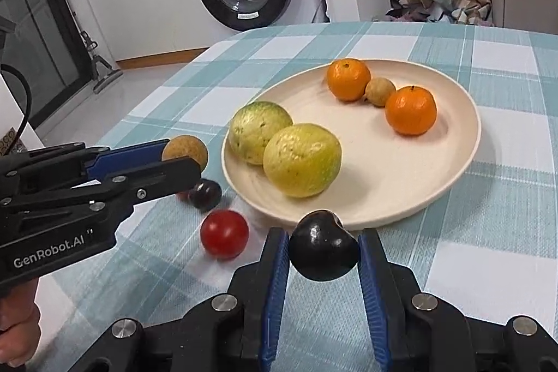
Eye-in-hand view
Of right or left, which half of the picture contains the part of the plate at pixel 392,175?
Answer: right
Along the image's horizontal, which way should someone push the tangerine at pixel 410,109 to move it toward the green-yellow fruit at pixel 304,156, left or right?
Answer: left
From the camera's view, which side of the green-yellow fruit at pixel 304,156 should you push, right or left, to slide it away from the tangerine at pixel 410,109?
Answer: right
